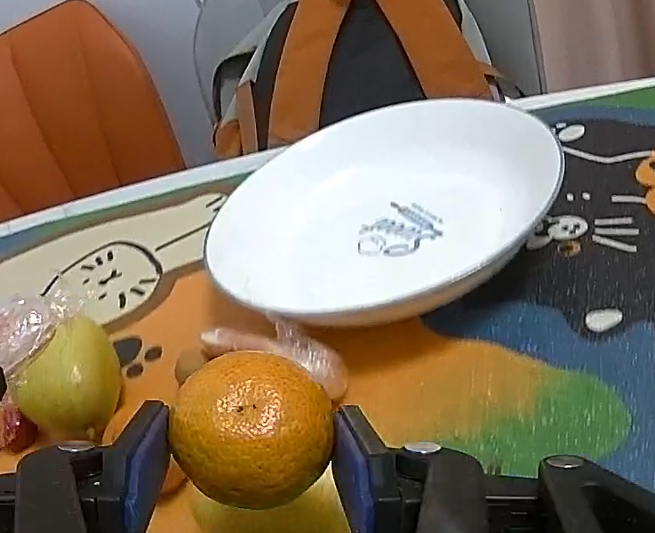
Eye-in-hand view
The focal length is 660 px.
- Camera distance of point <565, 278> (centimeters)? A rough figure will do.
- Approximately 31 cm.
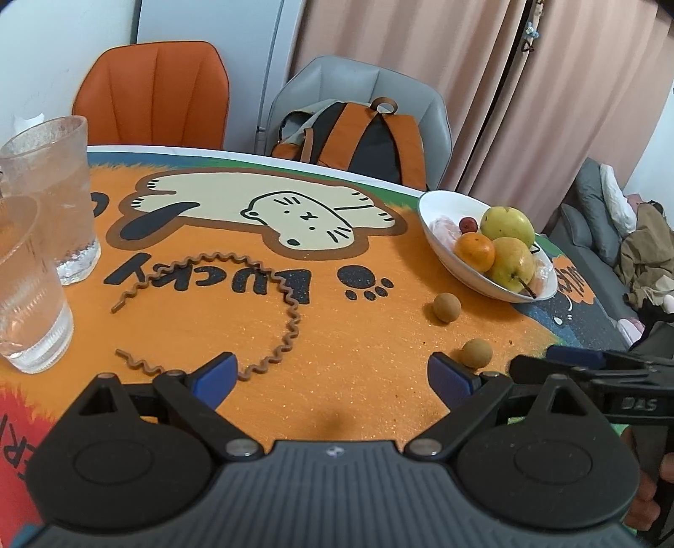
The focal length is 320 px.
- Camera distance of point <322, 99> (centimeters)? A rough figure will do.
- Approximately 70 cm.
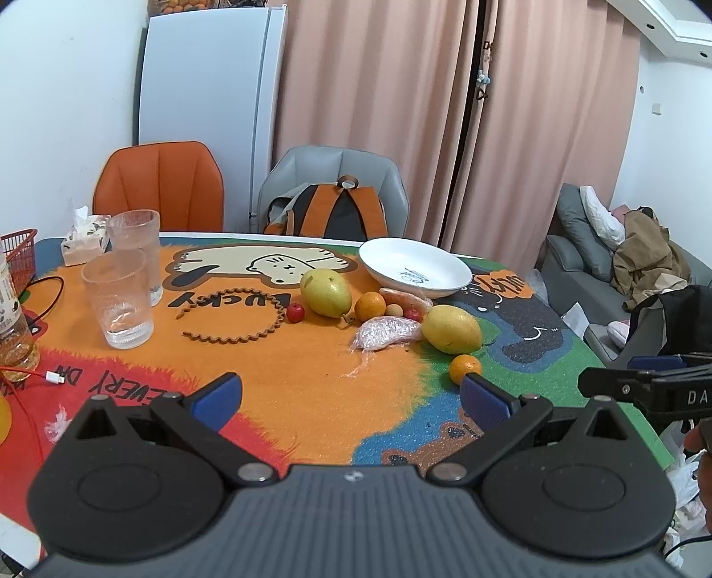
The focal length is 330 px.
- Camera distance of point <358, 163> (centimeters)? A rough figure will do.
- Approximately 102 cm.
